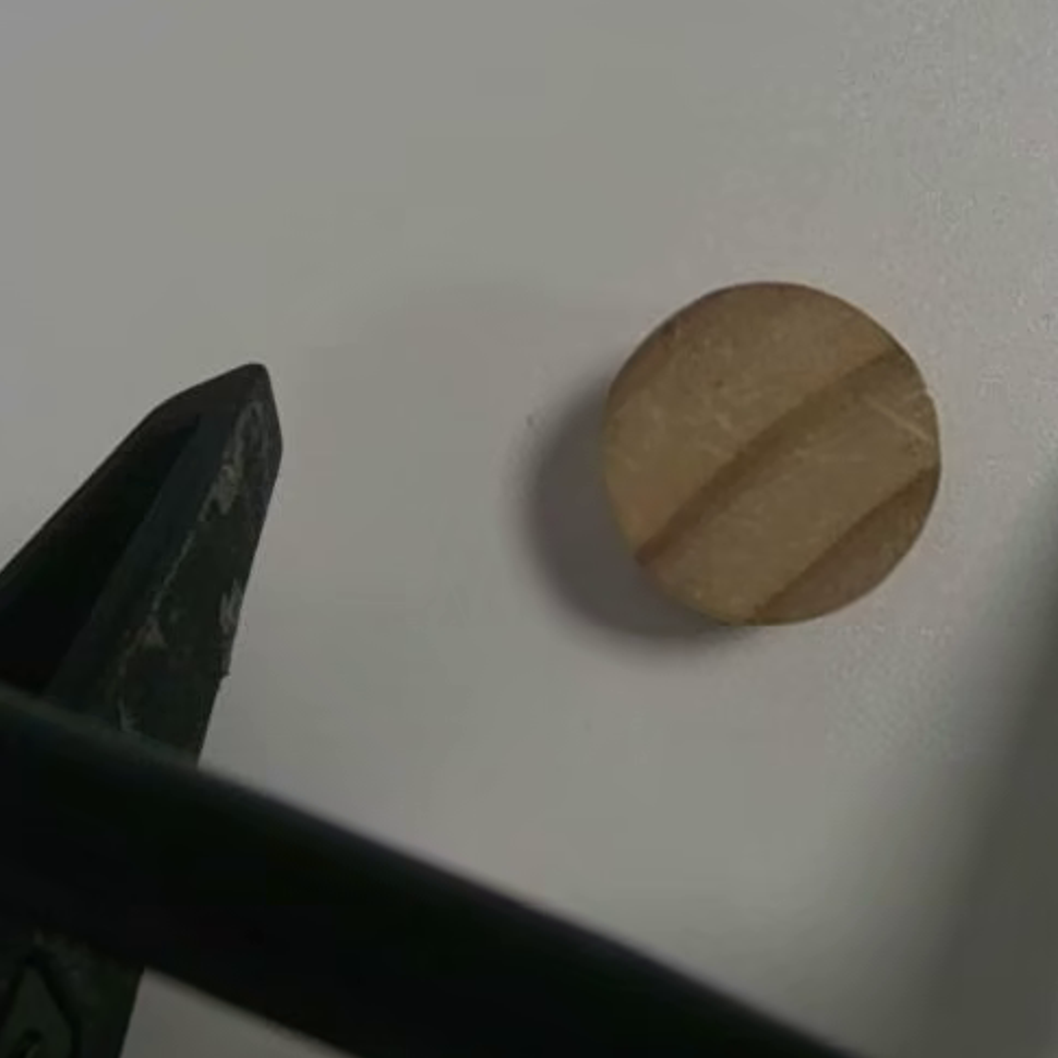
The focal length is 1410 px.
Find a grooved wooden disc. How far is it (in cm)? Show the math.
Position in the image: (773, 452)
Edge pixels: (609, 517), (927, 389)
Apparent size = √((927 − 609)² + (517 − 389)²) = 343 px
Physical size ≈ 3.2 cm
Depth = focal length × physical size / apparent size = 1410 × 3.2 / 343 = 13.2 cm
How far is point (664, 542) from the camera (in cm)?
12.9
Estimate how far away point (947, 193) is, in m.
0.155
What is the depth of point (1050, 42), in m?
0.156
